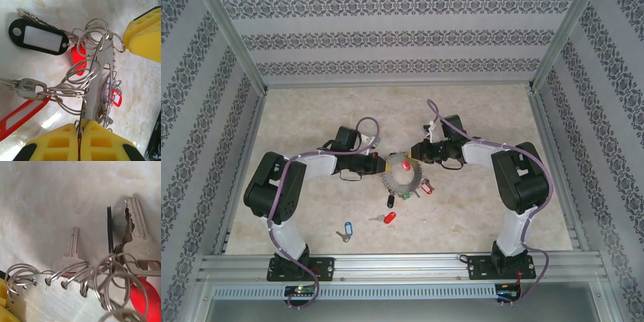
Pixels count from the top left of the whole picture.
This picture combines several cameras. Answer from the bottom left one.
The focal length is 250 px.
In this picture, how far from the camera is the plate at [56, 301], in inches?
5.1 inches
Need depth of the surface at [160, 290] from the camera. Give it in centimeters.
14.1 centimeters
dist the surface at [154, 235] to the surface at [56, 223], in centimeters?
11.3 centimeters
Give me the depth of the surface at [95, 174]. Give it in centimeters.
18.9 centimeters
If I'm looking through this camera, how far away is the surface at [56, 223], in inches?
9.3 inches
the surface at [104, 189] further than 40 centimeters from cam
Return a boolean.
false
